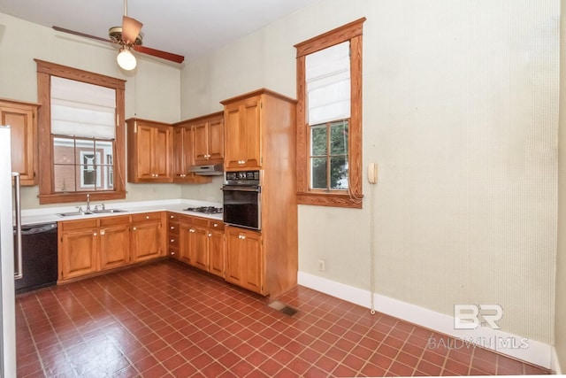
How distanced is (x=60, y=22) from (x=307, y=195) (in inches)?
163

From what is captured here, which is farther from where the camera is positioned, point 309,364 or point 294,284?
point 294,284

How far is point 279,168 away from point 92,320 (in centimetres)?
246

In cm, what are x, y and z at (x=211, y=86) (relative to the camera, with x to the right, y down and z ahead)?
(-125, -180, 468)

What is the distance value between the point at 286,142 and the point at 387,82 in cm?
129

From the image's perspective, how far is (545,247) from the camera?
6.42 ft

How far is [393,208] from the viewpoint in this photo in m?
2.68

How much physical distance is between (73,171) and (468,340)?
5.44 meters

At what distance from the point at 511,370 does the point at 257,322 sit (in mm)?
2016

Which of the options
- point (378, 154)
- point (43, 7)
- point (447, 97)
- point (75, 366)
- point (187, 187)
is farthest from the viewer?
point (187, 187)

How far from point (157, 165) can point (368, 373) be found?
4325 mm

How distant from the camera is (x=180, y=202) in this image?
5.33m

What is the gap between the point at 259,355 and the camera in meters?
2.11

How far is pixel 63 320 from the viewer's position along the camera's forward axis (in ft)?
8.60

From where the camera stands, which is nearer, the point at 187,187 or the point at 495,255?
the point at 495,255

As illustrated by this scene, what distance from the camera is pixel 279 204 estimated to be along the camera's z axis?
322 cm

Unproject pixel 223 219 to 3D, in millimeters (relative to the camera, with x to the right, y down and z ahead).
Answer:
(-784, 406, 3492)

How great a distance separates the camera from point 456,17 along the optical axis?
7.47 ft

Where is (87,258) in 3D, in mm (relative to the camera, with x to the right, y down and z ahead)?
(-2700, 967, 3684)

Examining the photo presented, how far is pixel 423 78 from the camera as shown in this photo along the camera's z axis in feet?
8.09

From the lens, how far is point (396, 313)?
2.66 metres

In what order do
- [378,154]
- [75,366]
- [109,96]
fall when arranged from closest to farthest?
[75,366] → [378,154] → [109,96]
